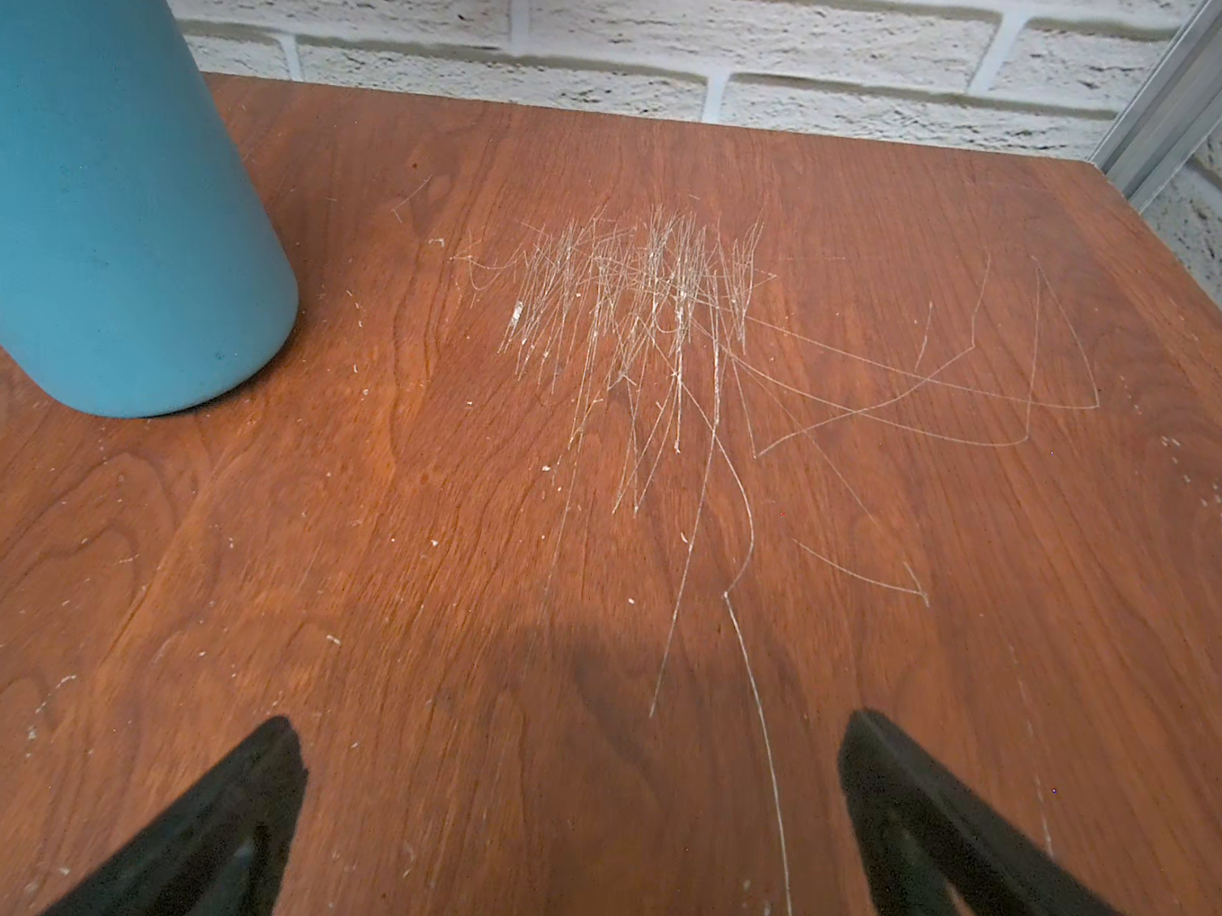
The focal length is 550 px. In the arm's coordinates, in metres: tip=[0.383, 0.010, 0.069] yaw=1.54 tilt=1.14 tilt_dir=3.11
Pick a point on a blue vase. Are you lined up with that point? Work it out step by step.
Blue vase: at (52, 169)
Going straight down, the gripper lands at: (576, 797)
Error right in the image ≈ -0.150 m
Error up in the image ≈ 0.127 m
Image right, in the arm's axes = (cos(yaw), sin(yaw)) = (cos(1.54), sin(1.54)) = (0.031, 1.000)
Image up, in the arm's axes = (-sin(yaw), cos(yaw)) = (-1.000, 0.031)
Move = error right · image right + error up · image up = -0.150 · (0.031, 1.000) + 0.127 · (-1.000, 0.031) = (-0.132, -0.146) m
New position = tip + move = (0.383, 0.010) + (-0.132, -0.146) = (0.251, -0.136) m
Length of the move = √((-0.132)² + (-0.146)²) = 0.197 m
Lined up (within 0.02 m)? 0.197 ≥ 0.02, so no
